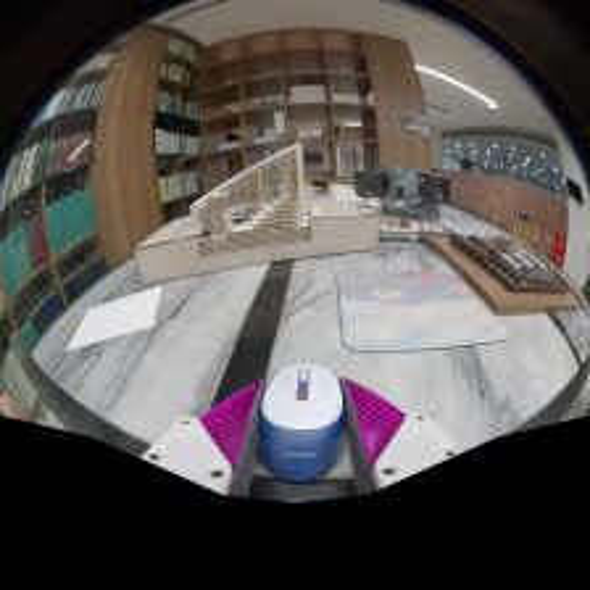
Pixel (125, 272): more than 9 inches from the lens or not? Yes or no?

Yes

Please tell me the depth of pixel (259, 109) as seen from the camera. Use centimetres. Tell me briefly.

Measured from the camera, pixel (259, 109) is 215.5 centimetres away.

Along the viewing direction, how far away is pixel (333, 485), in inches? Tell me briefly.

In this image, the depth of pixel (333, 485) is roughly 4.5 inches.

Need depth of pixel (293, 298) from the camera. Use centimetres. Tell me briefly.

The depth of pixel (293, 298) is 33.2 centimetres.

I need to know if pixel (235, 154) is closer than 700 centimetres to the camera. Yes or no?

Yes

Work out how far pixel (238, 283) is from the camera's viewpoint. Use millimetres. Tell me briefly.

Along the camera's viewing axis, pixel (238, 283) is 389 millimetres out.

